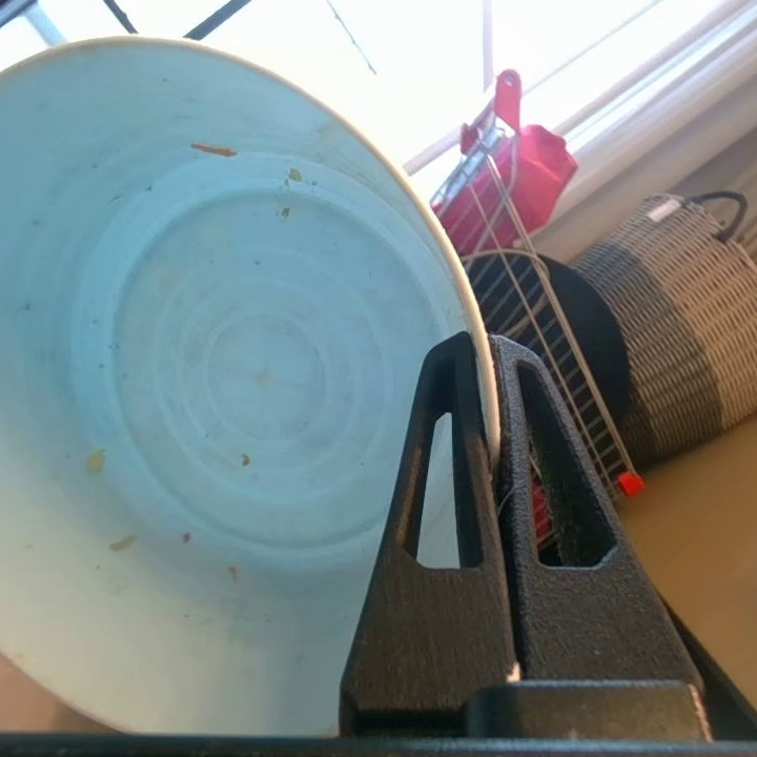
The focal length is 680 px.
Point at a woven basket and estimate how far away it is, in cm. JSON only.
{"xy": [675, 277], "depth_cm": 101.8}
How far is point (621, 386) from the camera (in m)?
1.00
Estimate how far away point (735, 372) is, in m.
1.01
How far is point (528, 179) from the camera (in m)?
0.93
